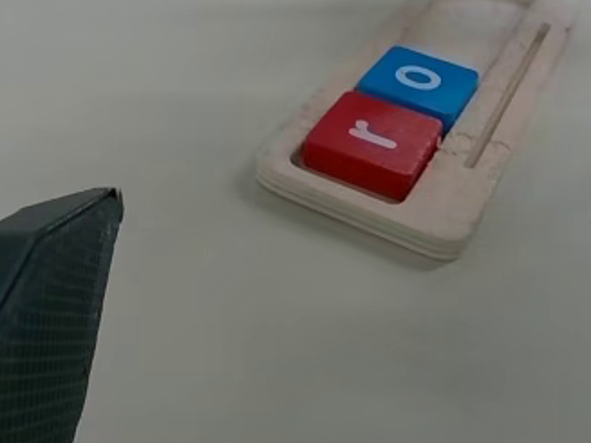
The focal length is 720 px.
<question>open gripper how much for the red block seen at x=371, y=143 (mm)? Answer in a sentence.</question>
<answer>The span of the red block seen at x=371, y=143 from edge to edge is 35 millimetres.</answer>
